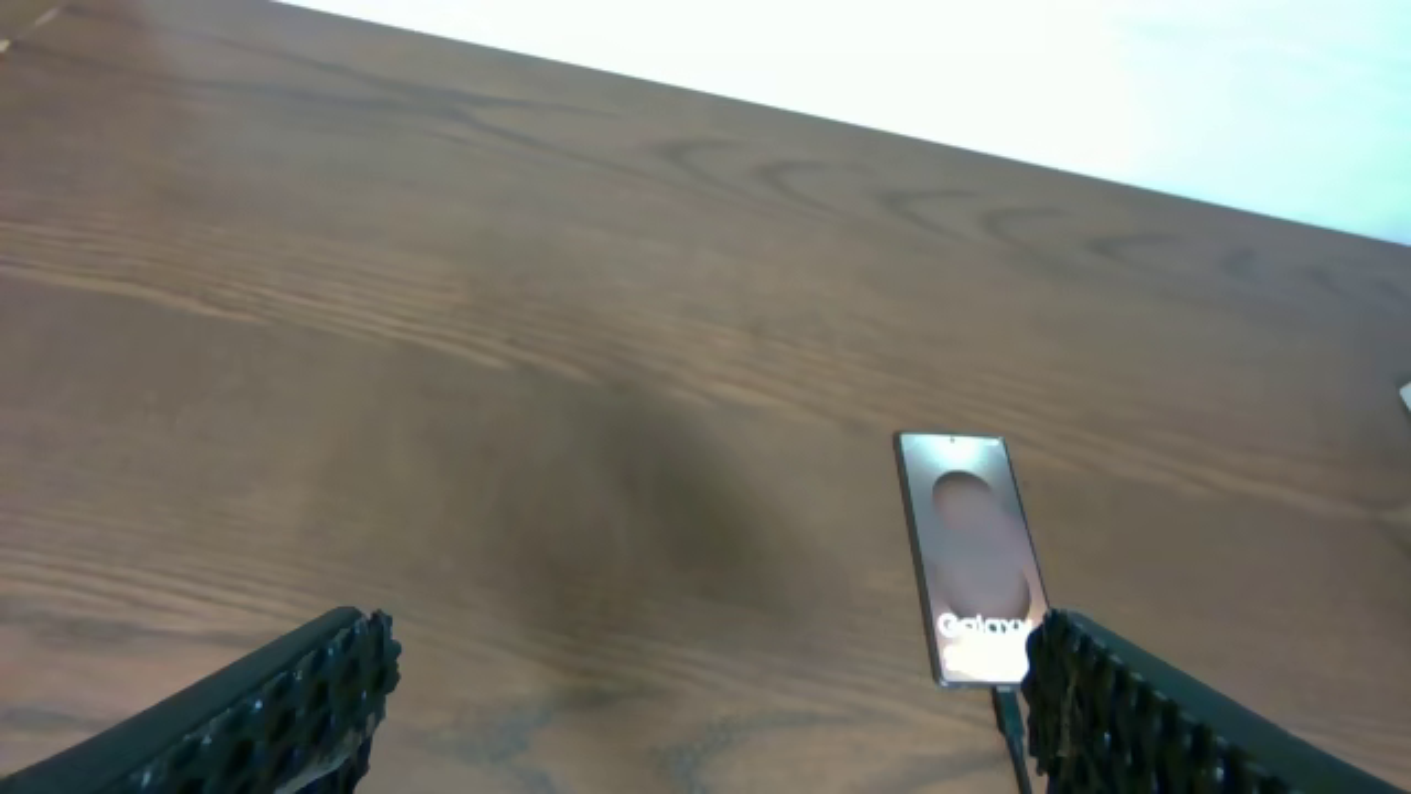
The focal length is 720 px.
Measure the phone at 973,543 for me, longest side.
(A) 0.321 meters (B) 0.161 meters
(B)

